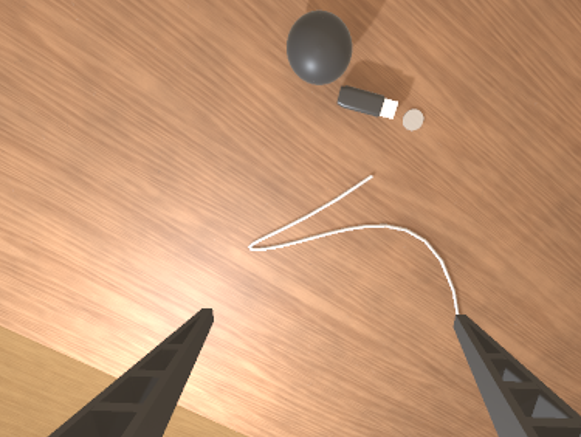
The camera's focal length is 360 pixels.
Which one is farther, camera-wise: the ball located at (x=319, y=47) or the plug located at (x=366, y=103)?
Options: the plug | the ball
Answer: the plug
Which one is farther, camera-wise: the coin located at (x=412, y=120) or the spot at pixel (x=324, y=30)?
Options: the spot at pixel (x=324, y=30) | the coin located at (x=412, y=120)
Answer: the coin located at (x=412, y=120)
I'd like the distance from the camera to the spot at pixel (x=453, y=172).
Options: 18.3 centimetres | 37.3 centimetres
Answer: 37.3 centimetres
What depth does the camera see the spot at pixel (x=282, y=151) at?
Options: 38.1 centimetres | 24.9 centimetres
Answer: 38.1 centimetres
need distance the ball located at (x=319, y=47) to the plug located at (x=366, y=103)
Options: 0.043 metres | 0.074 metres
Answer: 0.074 metres
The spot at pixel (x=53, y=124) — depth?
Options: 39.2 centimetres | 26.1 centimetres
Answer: 39.2 centimetres
